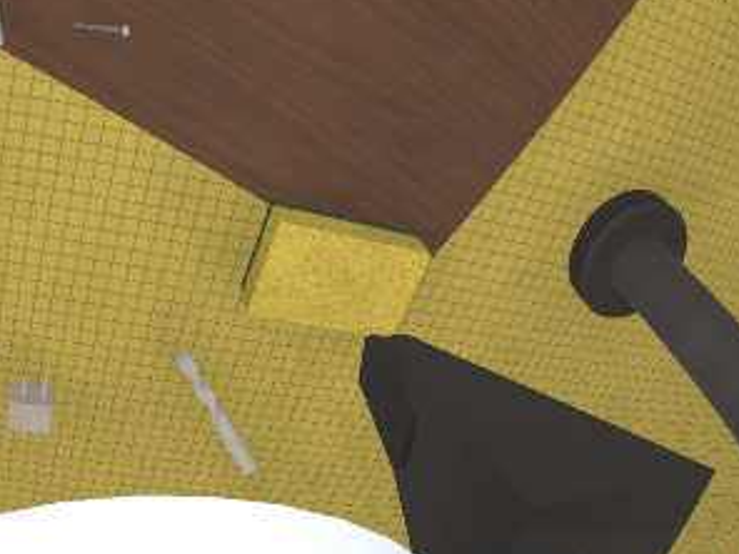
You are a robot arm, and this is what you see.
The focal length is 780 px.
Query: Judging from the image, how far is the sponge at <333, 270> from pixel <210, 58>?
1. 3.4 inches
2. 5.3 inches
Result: 2
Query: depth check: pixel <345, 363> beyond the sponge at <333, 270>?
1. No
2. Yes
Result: 2
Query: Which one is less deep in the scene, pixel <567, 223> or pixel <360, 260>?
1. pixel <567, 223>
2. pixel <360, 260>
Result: 2
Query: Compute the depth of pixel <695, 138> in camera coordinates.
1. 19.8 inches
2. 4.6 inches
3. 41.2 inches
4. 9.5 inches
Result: 1
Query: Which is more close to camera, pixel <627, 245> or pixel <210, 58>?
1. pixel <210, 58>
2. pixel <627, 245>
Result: 1
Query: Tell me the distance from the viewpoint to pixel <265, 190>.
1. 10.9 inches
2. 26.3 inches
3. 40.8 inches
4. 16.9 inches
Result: 4
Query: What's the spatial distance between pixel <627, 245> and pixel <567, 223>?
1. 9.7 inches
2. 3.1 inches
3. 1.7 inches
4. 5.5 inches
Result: 3
